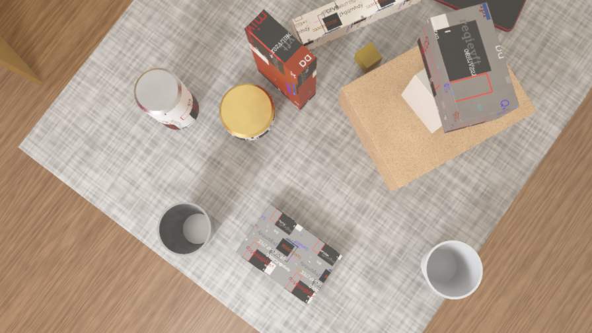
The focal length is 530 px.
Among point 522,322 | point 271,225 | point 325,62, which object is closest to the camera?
point 271,225

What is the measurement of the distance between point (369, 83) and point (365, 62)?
0.076 metres

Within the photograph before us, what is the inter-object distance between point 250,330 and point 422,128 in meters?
1.003

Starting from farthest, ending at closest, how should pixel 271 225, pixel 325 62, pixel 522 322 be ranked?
pixel 522 322 → pixel 325 62 → pixel 271 225

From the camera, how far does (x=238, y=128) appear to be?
801mm

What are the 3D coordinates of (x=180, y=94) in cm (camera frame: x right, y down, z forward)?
(-15.8, -9.9, 72.3)

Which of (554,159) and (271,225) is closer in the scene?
(271,225)

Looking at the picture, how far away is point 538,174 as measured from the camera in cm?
156.3

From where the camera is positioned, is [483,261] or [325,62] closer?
[325,62]

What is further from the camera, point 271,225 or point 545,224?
point 545,224

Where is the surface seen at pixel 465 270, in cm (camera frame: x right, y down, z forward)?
(24.6, 15.1, 76.8)

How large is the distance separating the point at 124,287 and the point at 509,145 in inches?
46.50

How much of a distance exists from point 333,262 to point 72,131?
1.513ft

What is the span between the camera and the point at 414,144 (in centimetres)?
73.8

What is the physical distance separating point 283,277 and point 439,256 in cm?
23.8

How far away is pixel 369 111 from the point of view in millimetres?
745

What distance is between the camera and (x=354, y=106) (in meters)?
0.747

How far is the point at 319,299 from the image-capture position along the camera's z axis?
0.803 m

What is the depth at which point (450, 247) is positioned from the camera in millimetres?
770

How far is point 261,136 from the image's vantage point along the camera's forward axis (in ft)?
2.704

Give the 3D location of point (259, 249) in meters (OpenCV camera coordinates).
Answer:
(-0.054, 0.123, 0.786)

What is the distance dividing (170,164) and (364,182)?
1.003 ft

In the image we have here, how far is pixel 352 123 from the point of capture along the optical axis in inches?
32.23
